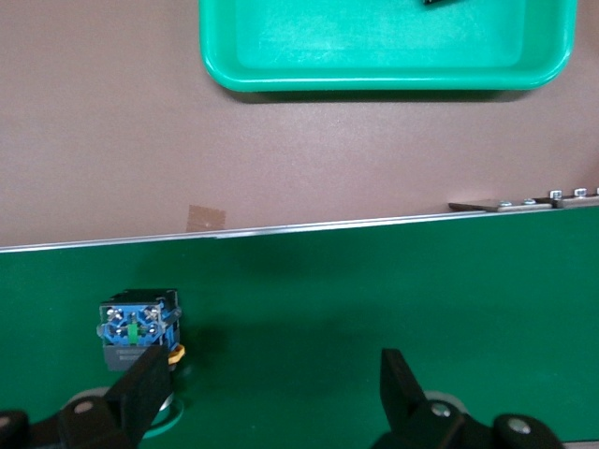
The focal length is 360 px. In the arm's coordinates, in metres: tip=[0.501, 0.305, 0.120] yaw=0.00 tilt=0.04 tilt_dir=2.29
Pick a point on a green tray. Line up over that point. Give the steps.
Green tray: pixel (260, 44)
Spot straight below the gripper: (285, 316)
Offset right in the picture ~ -0.019 m
Offset up in the picture ~ 0.185 m
Picture right, in the arm's axes = (cos(yaw), sin(yaw)) = (cos(0.00), sin(0.00)) = (1.000, 0.000)
Picture up, in the arm's axes = (-sin(yaw), cos(yaw)) = (0.000, 1.000)
Move = offset right * picture right + offset up * picture up = -0.019 * (1.000, 0.000) + 0.185 * (0.000, 1.000) = (-0.019, 0.185) m
New position = tip + move = (0.501, 0.305) + (-0.019, 0.185) = (0.482, 0.490) m
Length of the move = sqrt((-0.019)**2 + 0.185**2) = 0.186 m
Lined up already (within 0.02 m)? 0.186 >= 0.02, so no
